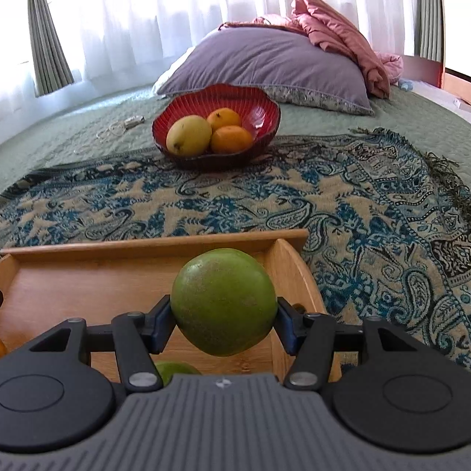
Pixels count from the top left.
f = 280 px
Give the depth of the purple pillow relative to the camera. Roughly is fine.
The purple pillow lies at roughly 67 centimeters from the camera.
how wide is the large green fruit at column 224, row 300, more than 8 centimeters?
No
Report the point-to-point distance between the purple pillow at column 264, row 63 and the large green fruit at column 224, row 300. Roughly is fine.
Taking depth into account, the purple pillow and the large green fruit at column 224, row 300 are 77 centimeters apart.
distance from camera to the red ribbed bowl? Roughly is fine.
Along the camera's viewing axis, the red ribbed bowl is 43 centimeters out.
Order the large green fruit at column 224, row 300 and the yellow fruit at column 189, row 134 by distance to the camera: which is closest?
Of the yellow fruit at column 189, row 134 and the large green fruit at column 224, row 300, the one nearer the lens is the large green fruit.
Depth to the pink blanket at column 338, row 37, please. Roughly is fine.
The pink blanket is at a depth of 66 centimeters.
